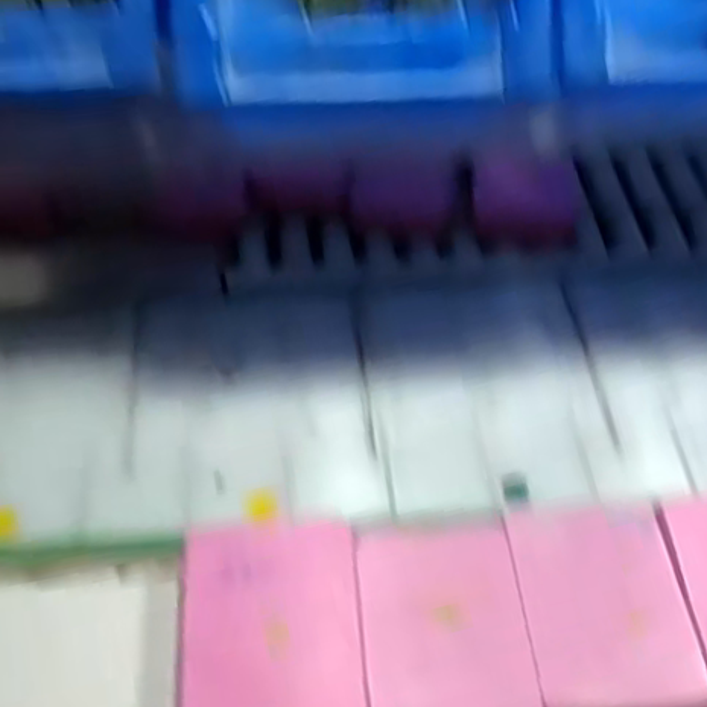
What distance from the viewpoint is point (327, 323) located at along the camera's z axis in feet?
1.326

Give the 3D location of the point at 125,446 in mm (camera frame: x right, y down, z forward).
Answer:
(-89, 36, 365)

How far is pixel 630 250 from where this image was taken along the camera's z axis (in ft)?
1.495

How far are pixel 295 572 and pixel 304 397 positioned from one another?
0.268 ft

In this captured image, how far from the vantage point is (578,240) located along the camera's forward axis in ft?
1.494

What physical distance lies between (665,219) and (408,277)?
139 mm

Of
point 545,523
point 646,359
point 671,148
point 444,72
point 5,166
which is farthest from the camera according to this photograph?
point 671,148

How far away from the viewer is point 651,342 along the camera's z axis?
1.314ft

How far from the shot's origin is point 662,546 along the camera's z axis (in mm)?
332

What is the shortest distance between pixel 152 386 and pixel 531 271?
0.595ft

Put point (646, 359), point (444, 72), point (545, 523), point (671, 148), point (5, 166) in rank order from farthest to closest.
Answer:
point (671, 148)
point (5, 166)
point (646, 359)
point (545, 523)
point (444, 72)

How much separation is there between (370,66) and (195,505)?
171 millimetres

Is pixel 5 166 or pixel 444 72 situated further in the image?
pixel 5 166

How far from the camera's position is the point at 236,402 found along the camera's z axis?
0.379m

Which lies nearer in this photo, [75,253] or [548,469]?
[548,469]

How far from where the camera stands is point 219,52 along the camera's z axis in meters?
0.291

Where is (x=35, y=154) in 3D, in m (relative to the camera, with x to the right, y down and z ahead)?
(-0.152, -0.095, 0.436)

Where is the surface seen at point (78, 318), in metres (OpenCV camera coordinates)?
(-0.121, -0.015, 0.407)

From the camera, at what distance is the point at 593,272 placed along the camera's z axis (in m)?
0.437

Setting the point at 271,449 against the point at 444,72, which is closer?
the point at 444,72

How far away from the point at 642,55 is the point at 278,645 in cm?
22.9

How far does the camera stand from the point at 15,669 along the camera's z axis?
1.055ft

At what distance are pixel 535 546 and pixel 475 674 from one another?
0.164 ft
